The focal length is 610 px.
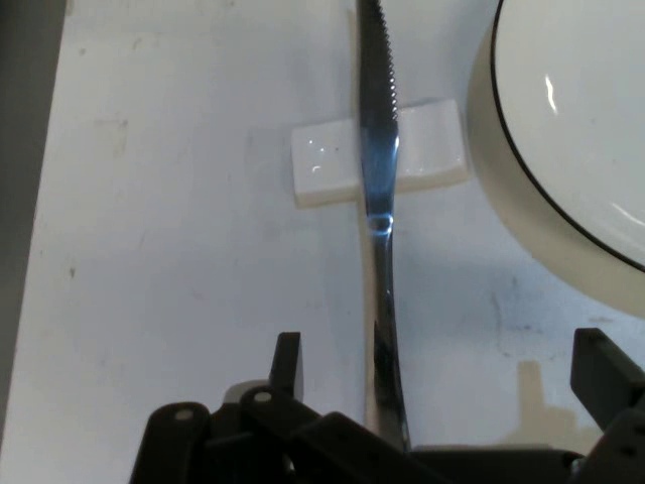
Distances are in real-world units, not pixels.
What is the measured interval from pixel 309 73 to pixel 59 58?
0.141 meters

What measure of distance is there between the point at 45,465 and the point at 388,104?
0.225 m

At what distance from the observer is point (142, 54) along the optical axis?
0.319 meters

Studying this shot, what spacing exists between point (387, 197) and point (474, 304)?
5.7 centimetres

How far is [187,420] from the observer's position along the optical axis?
118 mm

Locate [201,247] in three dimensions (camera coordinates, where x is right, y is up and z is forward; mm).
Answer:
(-57, -3, 287)

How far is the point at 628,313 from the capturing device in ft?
0.777

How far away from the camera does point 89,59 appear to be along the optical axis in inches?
12.84

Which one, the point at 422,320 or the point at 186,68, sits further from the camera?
the point at 186,68

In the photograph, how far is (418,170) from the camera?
0.253m

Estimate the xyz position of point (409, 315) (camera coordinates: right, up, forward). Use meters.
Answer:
(0.036, -0.031, 0.257)

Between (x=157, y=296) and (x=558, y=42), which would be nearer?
(x=558, y=42)

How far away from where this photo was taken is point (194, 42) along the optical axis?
31.3 centimetres

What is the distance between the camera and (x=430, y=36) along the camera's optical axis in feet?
0.924

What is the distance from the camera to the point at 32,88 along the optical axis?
1.170 feet

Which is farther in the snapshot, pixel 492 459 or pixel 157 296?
pixel 157 296

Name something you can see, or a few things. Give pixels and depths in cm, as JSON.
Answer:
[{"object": "knife", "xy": [379, 263], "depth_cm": 26.0}]
